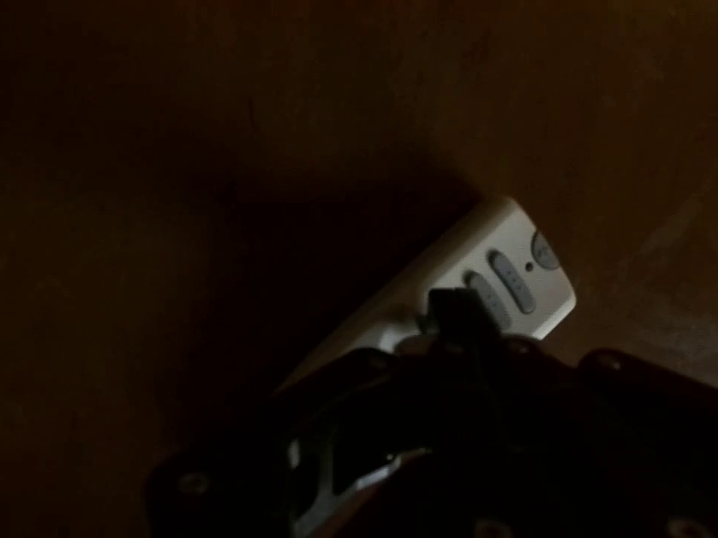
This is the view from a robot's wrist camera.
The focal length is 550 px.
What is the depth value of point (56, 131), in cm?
17
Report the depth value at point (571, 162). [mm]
217
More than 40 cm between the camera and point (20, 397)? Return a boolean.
False
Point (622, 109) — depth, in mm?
219
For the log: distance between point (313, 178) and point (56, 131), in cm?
8
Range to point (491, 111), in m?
0.21
